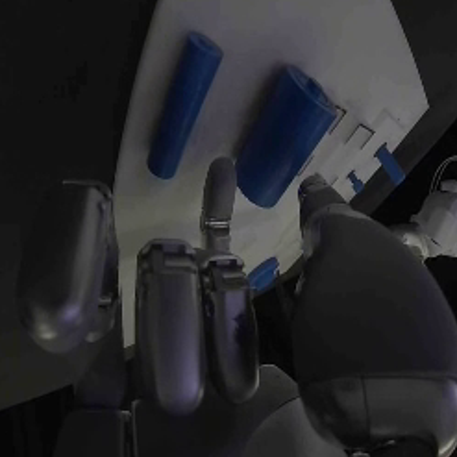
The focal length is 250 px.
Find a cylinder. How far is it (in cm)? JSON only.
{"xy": [296, 113], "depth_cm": 10.7}
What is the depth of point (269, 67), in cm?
10.9
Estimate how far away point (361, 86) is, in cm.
16.4
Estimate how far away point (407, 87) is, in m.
0.214
